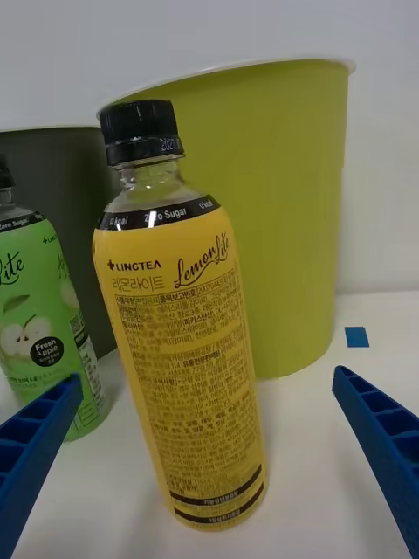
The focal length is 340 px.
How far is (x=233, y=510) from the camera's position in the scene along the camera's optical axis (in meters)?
0.173

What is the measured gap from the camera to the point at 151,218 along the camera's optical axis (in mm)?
126

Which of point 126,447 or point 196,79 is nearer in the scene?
point 196,79

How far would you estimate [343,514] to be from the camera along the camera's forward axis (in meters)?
0.177

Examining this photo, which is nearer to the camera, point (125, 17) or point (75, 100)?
point (125, 17)

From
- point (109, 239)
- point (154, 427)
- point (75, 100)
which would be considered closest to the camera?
point (109, 239)

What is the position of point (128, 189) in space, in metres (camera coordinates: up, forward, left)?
(0.036, 0.136, 0.032)

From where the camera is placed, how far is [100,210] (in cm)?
33.9

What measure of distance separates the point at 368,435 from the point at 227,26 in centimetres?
38.8

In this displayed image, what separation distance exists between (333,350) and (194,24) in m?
0.355

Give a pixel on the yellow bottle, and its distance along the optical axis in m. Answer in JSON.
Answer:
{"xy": [179, 332], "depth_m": 0.134}

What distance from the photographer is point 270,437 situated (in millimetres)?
233

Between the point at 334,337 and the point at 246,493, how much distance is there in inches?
7.81

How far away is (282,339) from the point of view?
0.911 feet

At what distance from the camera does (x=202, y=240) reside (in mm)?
129

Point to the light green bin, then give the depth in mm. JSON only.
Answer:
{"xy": [279, 210], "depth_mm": 235}

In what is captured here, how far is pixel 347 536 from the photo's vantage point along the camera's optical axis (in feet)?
0.548

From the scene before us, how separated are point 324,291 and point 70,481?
0.767 feet

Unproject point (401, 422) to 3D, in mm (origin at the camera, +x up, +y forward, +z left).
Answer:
(-47, 113, -64)
